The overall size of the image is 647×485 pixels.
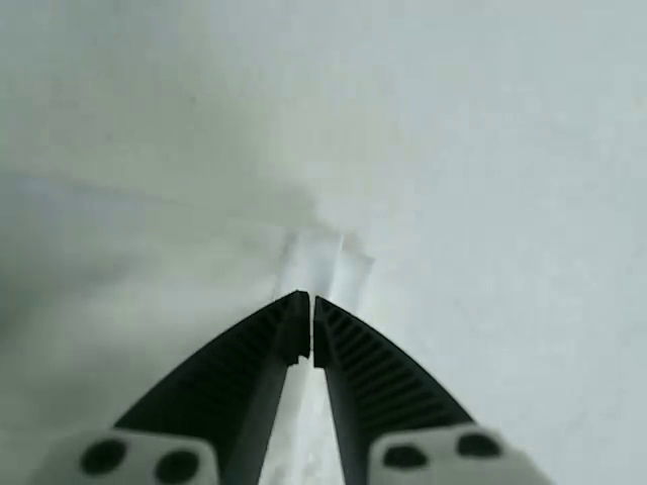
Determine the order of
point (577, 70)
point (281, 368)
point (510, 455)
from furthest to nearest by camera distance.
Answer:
point (577, 70) → point (281, 368) → point (510, 455)

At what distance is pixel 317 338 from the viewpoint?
121mm

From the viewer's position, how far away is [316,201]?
17.5 centimetres

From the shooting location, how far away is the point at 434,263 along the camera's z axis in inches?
7.01

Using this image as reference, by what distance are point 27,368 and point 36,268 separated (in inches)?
1.76

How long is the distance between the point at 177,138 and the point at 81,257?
0.204 ft

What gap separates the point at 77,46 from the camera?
0.169 metres

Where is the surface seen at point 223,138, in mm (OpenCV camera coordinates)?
(-35, -36, 172)

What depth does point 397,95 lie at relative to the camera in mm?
166

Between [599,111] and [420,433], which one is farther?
[599,111]

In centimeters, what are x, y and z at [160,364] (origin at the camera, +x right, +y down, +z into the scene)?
(-6.5, 5.3, 19.1)

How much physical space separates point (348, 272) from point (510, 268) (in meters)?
0.062

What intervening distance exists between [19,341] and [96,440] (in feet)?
0.479

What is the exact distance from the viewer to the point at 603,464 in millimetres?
193

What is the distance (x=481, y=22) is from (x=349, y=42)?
46 mm

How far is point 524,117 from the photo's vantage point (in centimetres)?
16.4

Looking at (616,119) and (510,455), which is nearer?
(510,455)

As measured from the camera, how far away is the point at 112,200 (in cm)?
17.8

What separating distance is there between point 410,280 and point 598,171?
0.077 m

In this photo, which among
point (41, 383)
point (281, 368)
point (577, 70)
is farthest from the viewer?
point (41, 383)

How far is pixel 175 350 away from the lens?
19.0cm

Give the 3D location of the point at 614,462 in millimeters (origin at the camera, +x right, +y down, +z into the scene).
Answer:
(125, 96, 193)

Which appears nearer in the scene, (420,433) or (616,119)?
(420,433)
